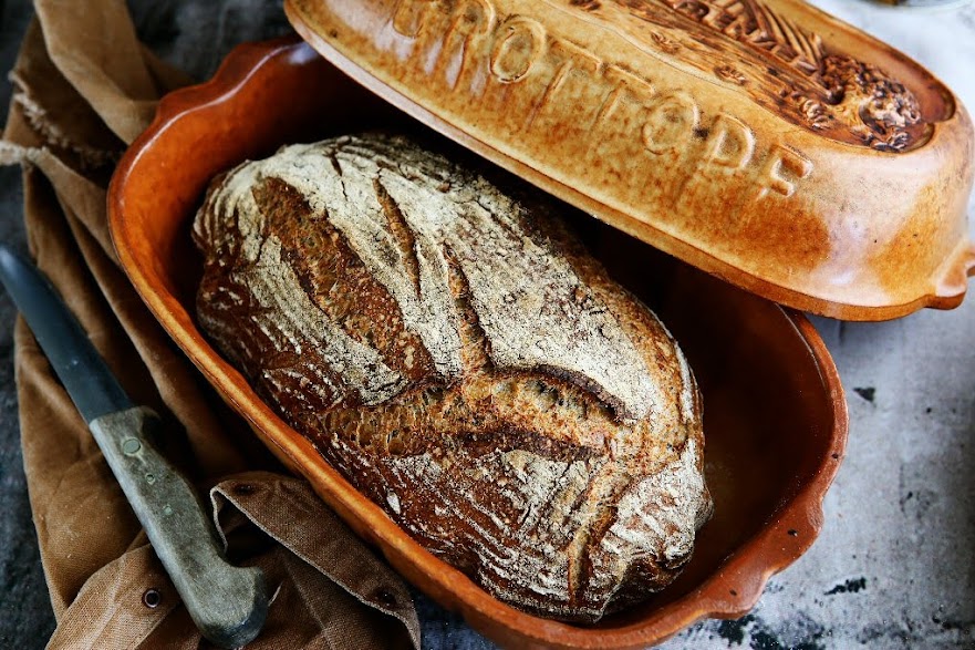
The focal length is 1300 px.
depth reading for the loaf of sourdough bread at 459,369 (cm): 53.6
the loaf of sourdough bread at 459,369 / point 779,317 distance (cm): 14.7
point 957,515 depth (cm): 61.9
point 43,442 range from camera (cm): 60.8
